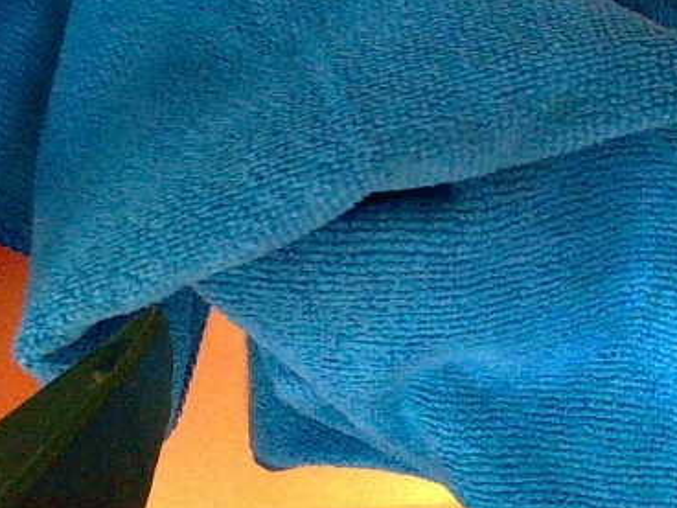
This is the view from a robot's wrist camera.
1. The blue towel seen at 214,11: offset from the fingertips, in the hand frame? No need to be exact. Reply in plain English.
To get to the blue towel seen at 214,11: 5 cm left, 2 cm up and 7 cm forward.
